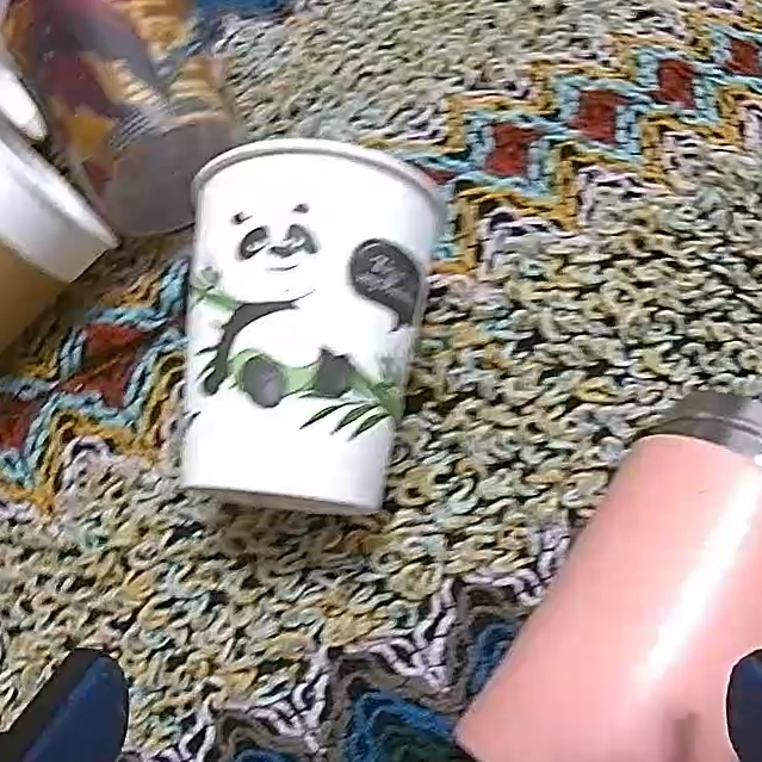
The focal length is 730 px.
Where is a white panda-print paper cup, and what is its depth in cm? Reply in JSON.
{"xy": [314, 240], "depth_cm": 16.6}
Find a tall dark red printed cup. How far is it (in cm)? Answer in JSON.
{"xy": [90, 8], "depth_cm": 19.4}
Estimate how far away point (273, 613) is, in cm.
20.6
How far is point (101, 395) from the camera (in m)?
0.23
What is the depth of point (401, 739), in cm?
19.7
